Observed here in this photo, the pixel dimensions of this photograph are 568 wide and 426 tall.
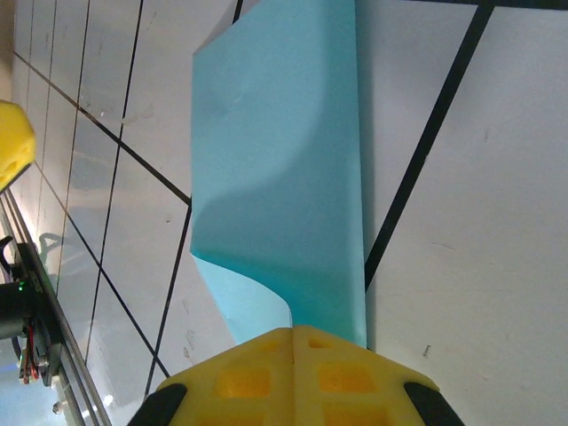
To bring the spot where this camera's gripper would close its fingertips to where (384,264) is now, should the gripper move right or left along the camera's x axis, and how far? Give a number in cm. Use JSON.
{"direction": "right", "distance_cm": 2.8}

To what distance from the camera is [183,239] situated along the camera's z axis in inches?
7.18

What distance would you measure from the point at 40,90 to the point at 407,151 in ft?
1.449

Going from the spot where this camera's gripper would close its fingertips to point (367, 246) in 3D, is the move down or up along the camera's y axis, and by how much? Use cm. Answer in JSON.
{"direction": "up", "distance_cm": 2.5}

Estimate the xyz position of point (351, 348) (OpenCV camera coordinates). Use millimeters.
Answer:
(15, 29, 76)

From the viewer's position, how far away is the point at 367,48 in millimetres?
105

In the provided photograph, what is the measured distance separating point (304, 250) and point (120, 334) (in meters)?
0.187

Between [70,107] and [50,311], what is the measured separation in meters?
0.217

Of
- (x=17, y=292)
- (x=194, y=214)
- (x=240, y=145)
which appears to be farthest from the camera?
(x=17, y=292)

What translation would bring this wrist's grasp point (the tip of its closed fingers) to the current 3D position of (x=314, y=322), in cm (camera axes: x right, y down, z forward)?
(0.8, 0.2, 2.6)

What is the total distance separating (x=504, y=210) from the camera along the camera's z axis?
8.1 centimetres

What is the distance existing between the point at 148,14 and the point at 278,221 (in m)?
0.160

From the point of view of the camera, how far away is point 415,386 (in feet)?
0.200

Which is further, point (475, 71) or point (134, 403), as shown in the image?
point (134, 403)

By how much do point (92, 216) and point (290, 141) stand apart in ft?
0.718

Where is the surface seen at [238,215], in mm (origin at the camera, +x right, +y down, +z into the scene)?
(-19, -1, 148)

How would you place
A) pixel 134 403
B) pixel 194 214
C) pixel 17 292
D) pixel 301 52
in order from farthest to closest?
1. pixel 17 292
2. pixel 134 403
3. pixel 194 214
4. pixel 301 52

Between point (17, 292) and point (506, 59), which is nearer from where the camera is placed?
point (506, 59)

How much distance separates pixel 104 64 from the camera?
0.252 meters

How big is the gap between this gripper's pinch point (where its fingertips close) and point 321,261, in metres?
0.033

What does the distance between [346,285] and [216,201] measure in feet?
0.245

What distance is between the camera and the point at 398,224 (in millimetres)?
100

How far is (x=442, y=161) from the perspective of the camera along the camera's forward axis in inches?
3.58

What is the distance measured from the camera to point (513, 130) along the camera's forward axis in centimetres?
8.0

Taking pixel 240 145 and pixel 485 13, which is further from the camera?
pixel 240 145

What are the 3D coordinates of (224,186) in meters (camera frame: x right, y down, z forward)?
(-0.026, -0.013, 0.155)

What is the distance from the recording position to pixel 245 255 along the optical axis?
145mm
